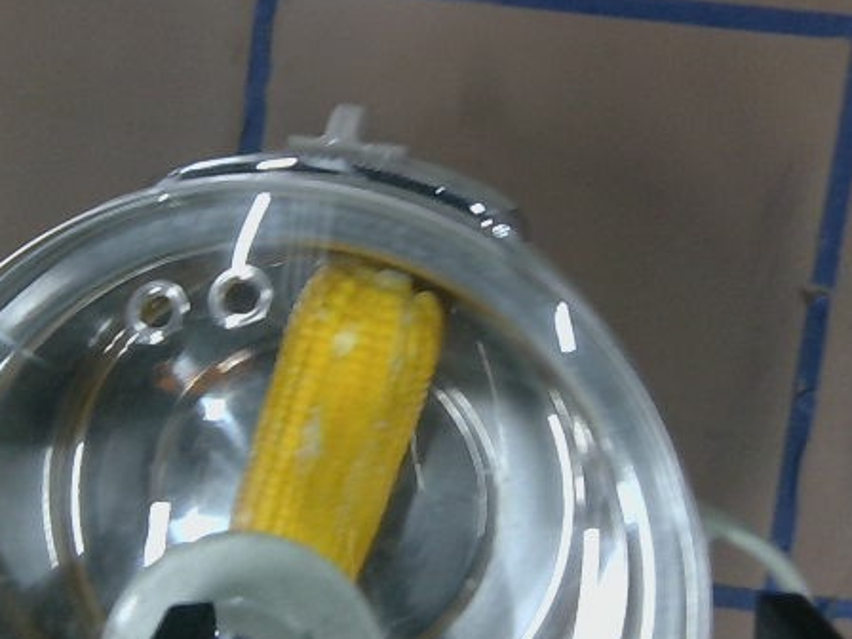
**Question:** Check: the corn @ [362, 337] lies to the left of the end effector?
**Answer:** Yes

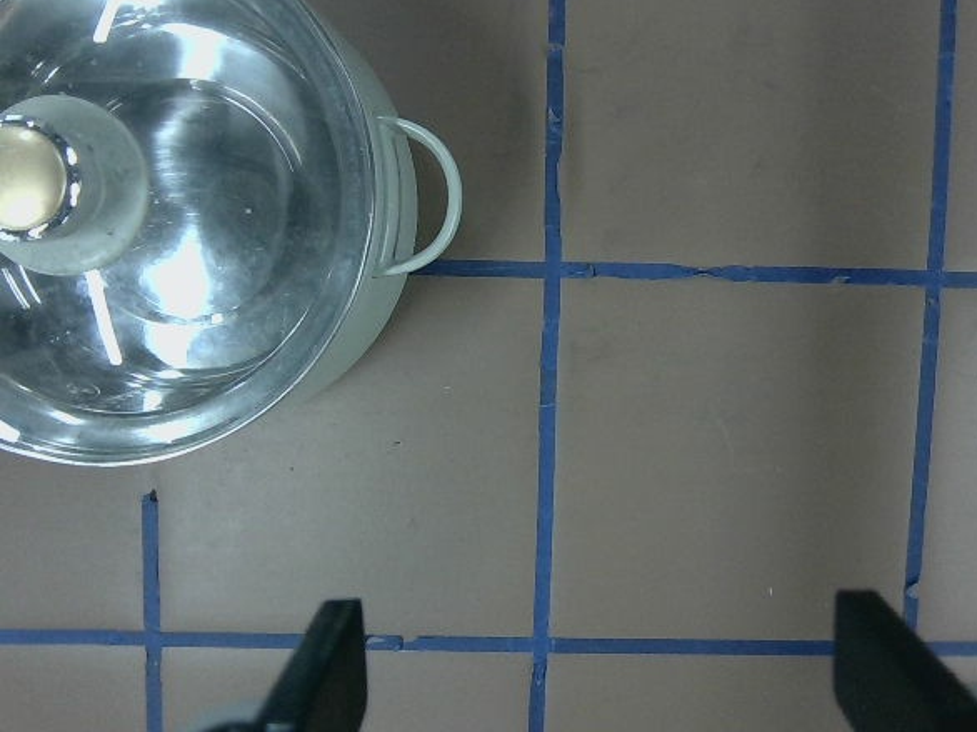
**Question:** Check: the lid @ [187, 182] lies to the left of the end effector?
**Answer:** Yes

